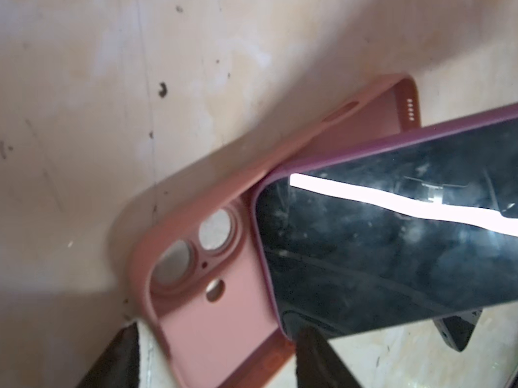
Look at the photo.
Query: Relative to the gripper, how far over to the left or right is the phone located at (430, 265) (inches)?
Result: 3.0 in right
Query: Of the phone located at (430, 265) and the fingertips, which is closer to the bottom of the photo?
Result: the fingertips
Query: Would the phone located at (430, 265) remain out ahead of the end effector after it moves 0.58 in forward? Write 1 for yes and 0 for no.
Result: 1
